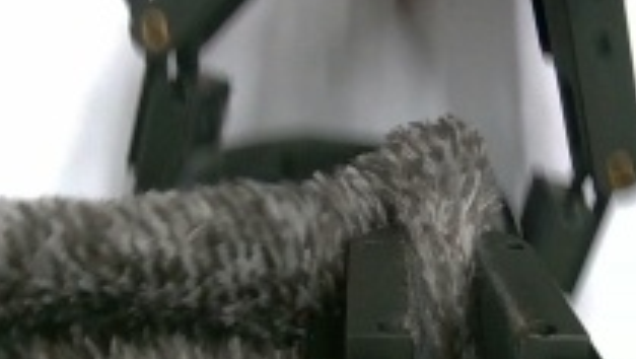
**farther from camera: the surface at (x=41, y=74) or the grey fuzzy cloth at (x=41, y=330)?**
The surface at (x=41, y=74)

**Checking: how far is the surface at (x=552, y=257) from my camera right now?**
Around 12.2 cm

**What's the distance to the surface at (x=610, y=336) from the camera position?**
Around 14.9 cm

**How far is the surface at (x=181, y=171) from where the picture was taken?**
Around 13.3 cm

